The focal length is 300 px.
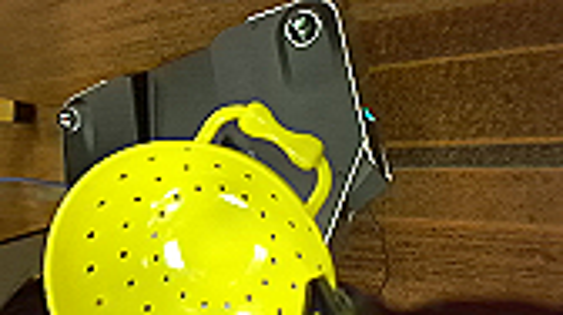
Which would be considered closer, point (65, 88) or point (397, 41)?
point (397, 41)

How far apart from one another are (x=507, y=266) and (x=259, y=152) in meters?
0.55

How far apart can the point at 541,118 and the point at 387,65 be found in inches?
12.23

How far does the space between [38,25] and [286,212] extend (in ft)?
4.42

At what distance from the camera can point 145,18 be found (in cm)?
87.2

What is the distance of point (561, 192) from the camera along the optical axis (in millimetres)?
565

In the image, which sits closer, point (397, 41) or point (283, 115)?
point (283, 115)

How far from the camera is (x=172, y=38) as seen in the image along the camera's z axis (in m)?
0.85

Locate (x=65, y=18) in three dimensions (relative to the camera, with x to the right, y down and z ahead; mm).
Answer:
(-712, -461, 998)

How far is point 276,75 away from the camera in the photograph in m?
0.48

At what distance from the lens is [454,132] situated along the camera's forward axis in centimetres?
63.3

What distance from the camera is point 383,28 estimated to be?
649mm

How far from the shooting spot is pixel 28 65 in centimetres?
110.7

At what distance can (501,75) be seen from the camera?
1.979 ft

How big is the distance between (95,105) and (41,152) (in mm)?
659

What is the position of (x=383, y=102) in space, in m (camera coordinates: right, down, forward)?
(0.218, -0.117, 0.642)

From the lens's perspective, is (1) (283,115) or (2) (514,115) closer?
(1) (283,115)
